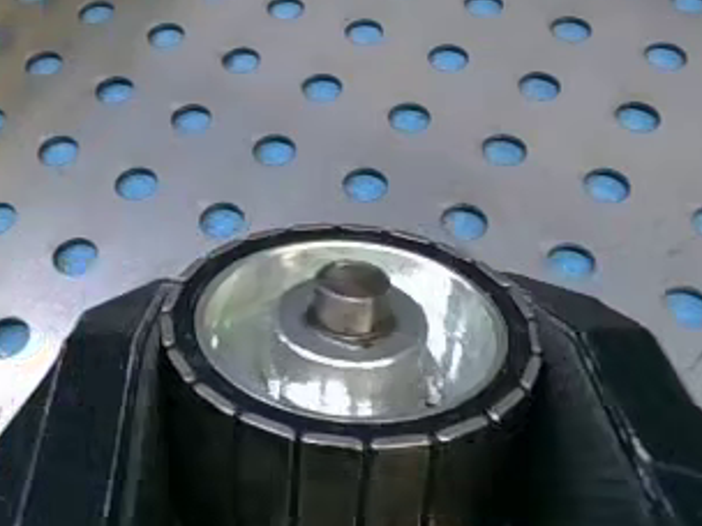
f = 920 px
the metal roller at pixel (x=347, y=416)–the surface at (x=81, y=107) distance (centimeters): 10.0
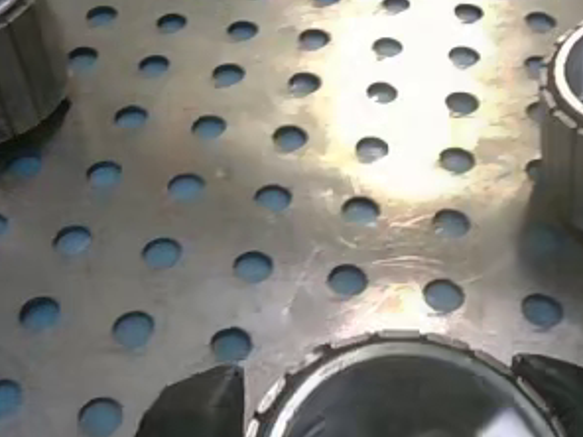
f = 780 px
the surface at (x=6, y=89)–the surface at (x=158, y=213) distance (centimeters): 3.5
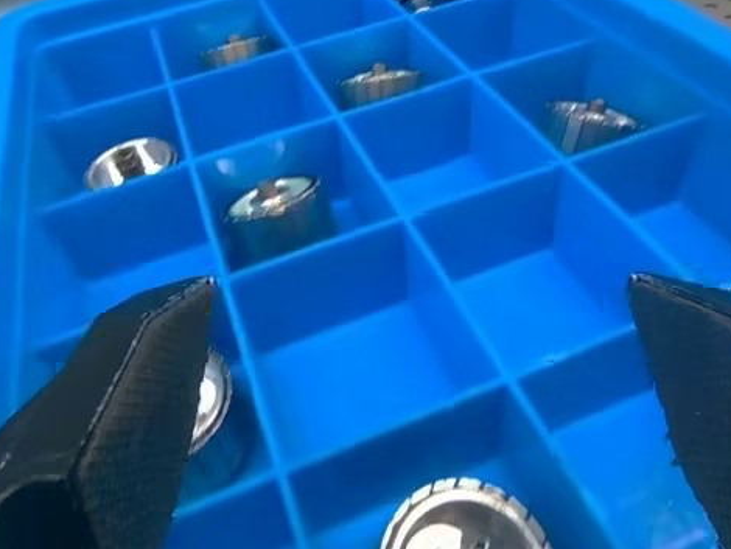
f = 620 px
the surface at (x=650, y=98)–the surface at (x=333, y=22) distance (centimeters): 15.6
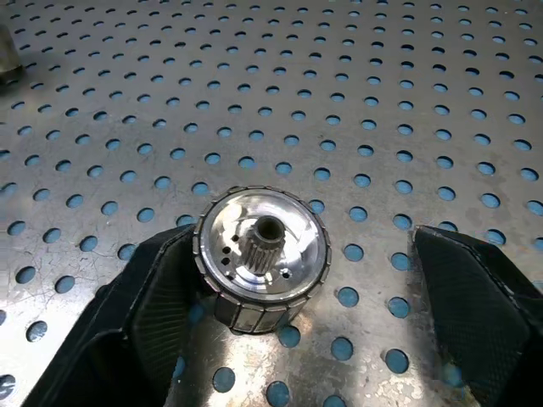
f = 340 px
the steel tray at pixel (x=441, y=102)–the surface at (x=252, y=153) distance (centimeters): 9.1
